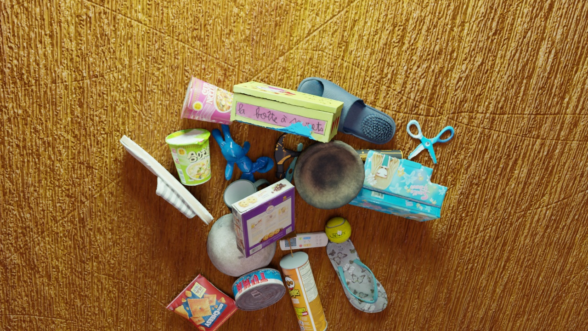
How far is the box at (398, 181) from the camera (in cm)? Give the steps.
Edges: (364, 168), (447, 190)
Actual span parallel to the image plane ≈ 20.9 cm
Span in pixels = √((447 − 364)² + (190 − 168)²) = 86 px
Focal length ≈ 420 px
Distance = focal length × actual span ÷ span in pixels = 420 × 20.9 ÷ 86 = 102.1 cm
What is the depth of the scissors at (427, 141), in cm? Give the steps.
Edges: (406, 131), (454, 131)
Actual span parallel to the image plane ≈ 12.0 cm
Span in pixels = 454 − 406 = 48 px
Distance = focal length × actual span ÷ span in pixels = 420 × 12.0 ÷ 48 = 105.0 cm
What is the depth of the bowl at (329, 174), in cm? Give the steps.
Edges: (293, 175), (364, 174)
Actual span parallel to the image plane ≈ 16.4 cm
Span in pixels = √((364 − 293)² + (175 − 174)²) = 71 px
Distance = focal length × actual span ÷ span in pixels = 420 × 16.4 ÷ 71 = 97.0 cm
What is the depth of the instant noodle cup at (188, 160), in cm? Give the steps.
Edges: (188, 128), (188, 185)
Actual span parallel to the image plane ≈ 13.0 cm
Span in pixels = 185 − 128 = 57 px
Distance = focal length × actual span ÷ span in pixels = 420 × 13.0 ÷ 57 = 95.8 cm
